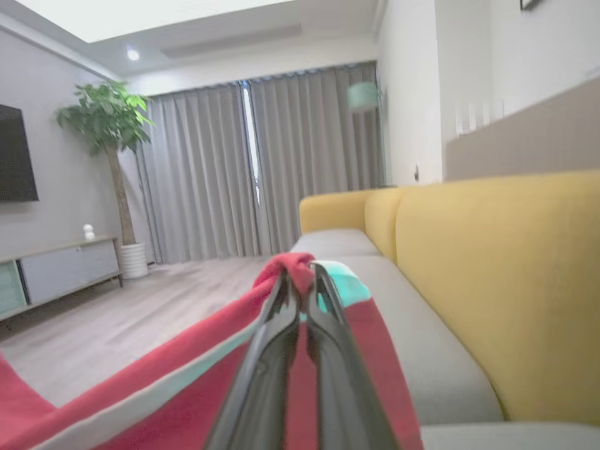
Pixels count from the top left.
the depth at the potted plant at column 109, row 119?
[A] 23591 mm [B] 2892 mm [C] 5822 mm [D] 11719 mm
[B]
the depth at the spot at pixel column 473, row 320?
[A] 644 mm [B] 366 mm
[A]
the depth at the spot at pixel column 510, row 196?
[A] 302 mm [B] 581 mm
[B]
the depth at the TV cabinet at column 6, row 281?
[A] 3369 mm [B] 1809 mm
[B]
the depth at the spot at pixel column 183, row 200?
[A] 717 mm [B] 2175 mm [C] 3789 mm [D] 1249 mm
[C]
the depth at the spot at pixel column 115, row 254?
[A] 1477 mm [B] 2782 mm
[B]
